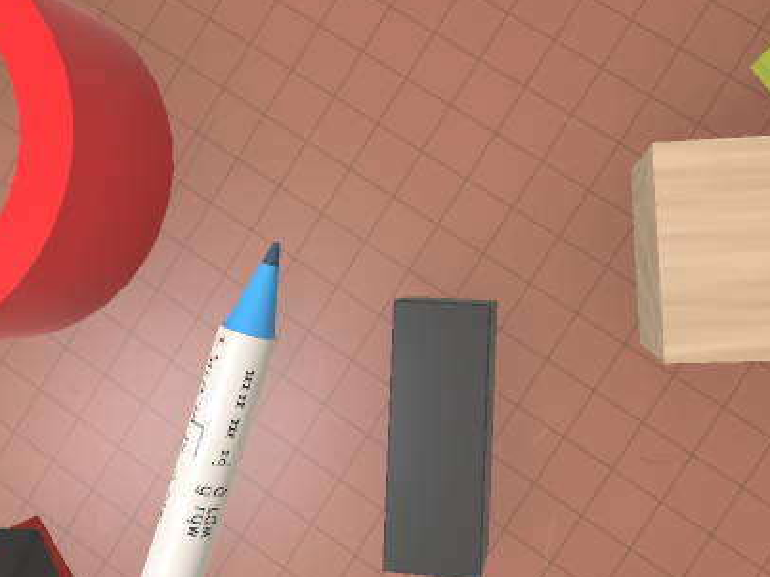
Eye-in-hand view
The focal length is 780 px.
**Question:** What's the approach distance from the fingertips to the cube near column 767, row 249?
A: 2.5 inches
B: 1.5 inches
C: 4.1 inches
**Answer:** A: 2.5 inches

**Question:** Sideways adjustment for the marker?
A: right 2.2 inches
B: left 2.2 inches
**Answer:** B: left 2.2 inches

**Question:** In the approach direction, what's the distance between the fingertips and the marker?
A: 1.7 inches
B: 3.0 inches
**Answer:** B: 3.0 inches

